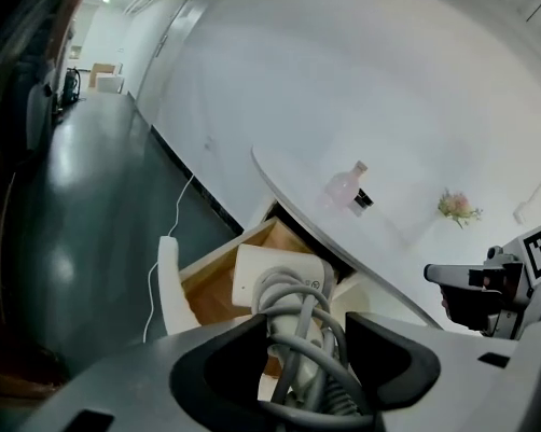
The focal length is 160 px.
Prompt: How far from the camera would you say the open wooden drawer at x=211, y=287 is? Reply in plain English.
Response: The camera is separated from the open wooden drawer at x=211, y=287 by 30.1 centimeters.

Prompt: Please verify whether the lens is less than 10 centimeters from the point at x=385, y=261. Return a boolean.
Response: False

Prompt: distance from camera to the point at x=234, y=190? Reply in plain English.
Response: Measured from the camera, the point at x=234, y=190 is 114.4 centimeters away.

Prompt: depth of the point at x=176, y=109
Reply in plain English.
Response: The photo places the point at x=176, y=109 at a depth of 141.1 centimeters.

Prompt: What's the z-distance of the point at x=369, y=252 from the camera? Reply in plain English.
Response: The estimated depth of the point at x=369, y=252 from the camera is 23.0 centimeters.

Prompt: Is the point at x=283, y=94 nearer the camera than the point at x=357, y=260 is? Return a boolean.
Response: False

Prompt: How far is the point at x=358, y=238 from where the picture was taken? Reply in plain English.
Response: The distance between the lens and the point at x=358, y=238 is 25.0 centimeters.

